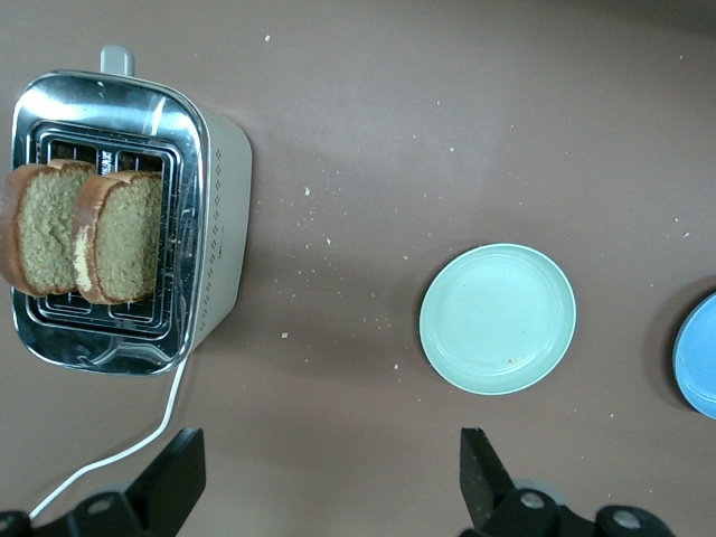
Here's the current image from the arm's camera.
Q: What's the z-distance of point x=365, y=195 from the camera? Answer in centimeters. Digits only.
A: 53.0
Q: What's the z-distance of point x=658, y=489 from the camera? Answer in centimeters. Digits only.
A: 62.6
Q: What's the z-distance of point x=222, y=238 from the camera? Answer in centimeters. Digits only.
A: 41.7
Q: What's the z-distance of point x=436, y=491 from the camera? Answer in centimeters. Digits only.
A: 61.8
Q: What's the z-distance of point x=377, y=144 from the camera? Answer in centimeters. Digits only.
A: 51.9
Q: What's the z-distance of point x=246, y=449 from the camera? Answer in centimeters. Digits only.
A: 59.5
